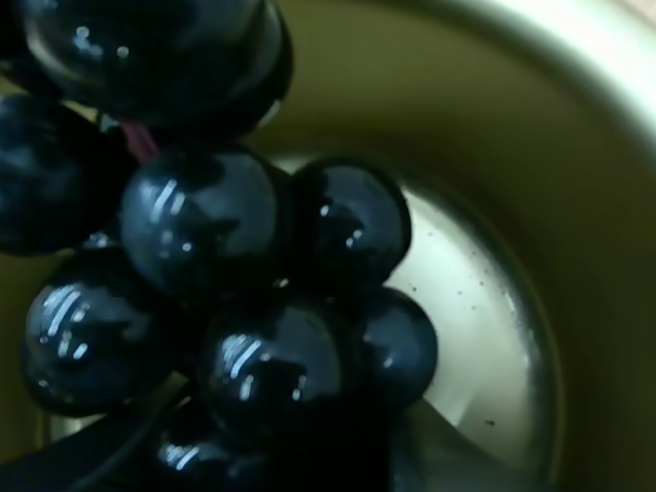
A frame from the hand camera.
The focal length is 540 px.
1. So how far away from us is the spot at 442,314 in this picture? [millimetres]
130
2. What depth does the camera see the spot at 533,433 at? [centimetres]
12.6
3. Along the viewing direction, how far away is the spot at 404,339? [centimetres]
8.8
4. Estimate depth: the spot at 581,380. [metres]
0.114
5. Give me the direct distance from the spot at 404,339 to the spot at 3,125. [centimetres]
6.6
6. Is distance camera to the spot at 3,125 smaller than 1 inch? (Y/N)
N
